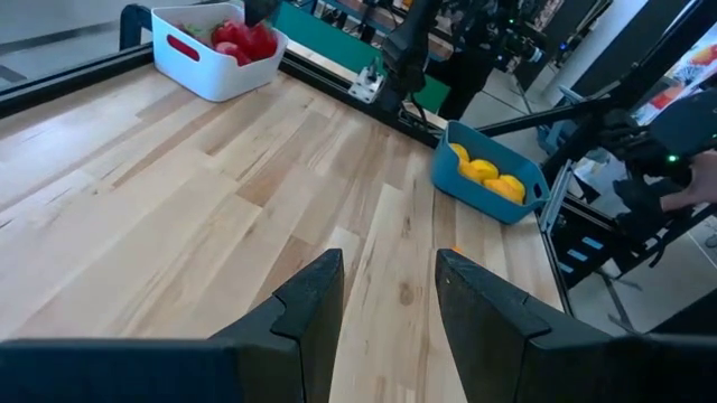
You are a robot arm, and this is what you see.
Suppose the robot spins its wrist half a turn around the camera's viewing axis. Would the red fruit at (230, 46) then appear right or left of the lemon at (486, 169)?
right
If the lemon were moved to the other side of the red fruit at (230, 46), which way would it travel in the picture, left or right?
left
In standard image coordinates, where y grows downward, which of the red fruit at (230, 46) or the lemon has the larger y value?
the lemon
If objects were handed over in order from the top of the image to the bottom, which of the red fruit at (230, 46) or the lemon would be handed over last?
the lemon
